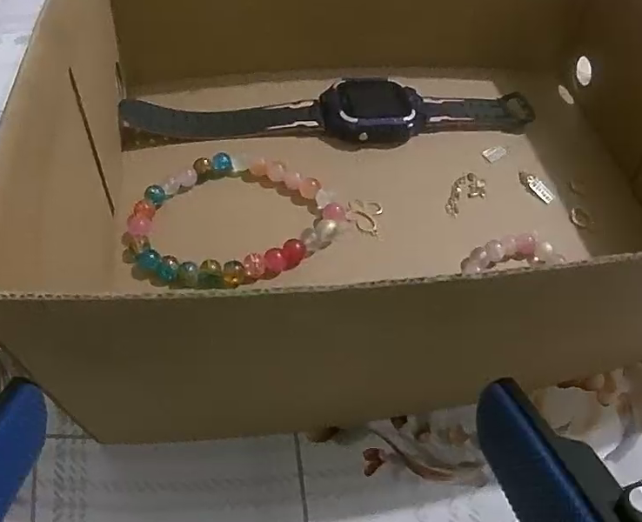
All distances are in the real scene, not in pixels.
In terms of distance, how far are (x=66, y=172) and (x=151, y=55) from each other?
0.15 m

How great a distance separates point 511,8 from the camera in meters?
0.30

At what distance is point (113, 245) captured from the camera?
22.5cm

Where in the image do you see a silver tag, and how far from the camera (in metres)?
[538,187], 0.277 metres

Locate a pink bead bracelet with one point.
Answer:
(512, 252)

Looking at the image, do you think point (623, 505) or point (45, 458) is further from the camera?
point (45, 458)

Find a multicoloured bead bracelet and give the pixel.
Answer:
[230, 220]

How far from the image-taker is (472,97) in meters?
0.32

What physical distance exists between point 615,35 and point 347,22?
6.63 inches

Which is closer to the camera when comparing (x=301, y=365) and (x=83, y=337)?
(x=83, y=337)

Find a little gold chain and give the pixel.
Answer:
(464, 194)

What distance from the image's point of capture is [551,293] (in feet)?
0.40

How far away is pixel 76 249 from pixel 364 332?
0.349ft

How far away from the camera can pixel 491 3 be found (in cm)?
29.3

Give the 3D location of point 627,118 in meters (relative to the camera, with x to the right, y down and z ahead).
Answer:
(0.189, -0.083, 0.280)

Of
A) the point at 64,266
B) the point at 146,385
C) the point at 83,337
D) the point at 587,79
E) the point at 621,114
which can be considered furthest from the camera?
the point at 587,79

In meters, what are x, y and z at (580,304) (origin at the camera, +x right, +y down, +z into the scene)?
(0.070, 0.012, 0.132)

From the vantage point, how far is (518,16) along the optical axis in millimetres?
304

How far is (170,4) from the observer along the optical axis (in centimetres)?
25.8

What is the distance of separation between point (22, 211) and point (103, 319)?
4.6 centimetres

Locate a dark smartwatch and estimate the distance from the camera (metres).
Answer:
(369, 116), 0.273 metres

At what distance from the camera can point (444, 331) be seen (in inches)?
5.07

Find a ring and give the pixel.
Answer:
(582,217)
